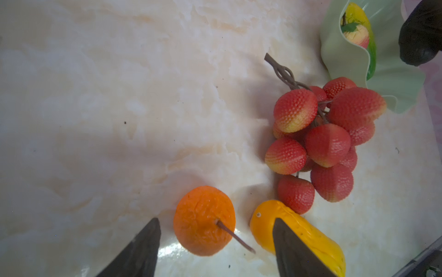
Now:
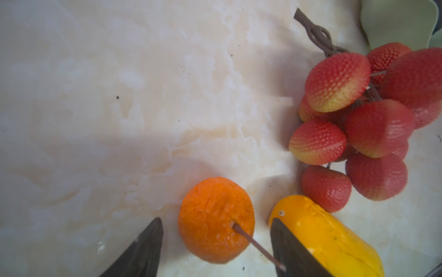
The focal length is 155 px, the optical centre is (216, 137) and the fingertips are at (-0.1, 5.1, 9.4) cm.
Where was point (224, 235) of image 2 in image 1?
[210, 230]
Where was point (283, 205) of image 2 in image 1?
[260, 208]
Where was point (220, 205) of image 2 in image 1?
[207, 206]
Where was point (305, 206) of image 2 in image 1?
[277, 208]
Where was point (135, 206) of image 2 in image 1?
[137, 212]
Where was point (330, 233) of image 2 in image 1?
[296, 230]
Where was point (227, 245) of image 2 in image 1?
[213, 238]
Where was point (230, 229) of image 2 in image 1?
[214, 225]
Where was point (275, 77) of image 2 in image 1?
[253, 103]
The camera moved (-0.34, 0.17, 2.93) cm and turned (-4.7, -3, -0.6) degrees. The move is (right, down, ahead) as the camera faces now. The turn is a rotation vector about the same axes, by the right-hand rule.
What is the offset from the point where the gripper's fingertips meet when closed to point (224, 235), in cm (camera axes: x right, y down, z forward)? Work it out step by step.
In image 1: (210, 230)
Lens distortion: small
Without the rotation = (210, 230) rotated by (4.7, 3, 0.6) degrees = (217, 213)
Parallax in y = 213 - 235 = -22 px
Pixels from centre = 213 - 137 = 76 px
Depth = (focal length * move down - pixels from centre * move ahead) / parallax = (155 * 0.17 - 76 * 2.93) / (-22) = (26.35 - 222.68) / (-22) = -196.33 / (-22) = 8.9 cm
Right of the camera: about 0.5 cm
Down from the camera: about 5.3 cm
Offset = (right, down, depth) - fingertips = (0.5, 5.3, 8.9) - (-0.1, 5.1, 9.4) = (0.6, 0.2, -0.5) cm
Between the fingers? yes
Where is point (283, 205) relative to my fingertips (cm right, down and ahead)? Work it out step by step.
In image 1: (260, 208)
Lens distortion: small
Without the rotation = (260, 208) rotated by (4.7, 3, 0.6) degrees = (267, 195)
Parallax in x = 267 - 283 = -16 px
Pixels from centre = 267 - 216 = 51 px
Depth = (focal length * move right - pixels from centre * move ahead) / parallax = (155 * (-0.34) - 51 * 2.93) / (-16) = (-52.7 - 149.43) / (-16) = -202.13 / (-16) = 12.6 cm
Right of the camera: about 5.5 cm
Down from the camera: about 5.1 cm
Offset = (right, down, depth) - fingertips = (5.5, 5.1, 12.6) - (-0.1, 5.1, 9.4) = (5.6, 0.0, 3.2) cm
Between the fingers? no
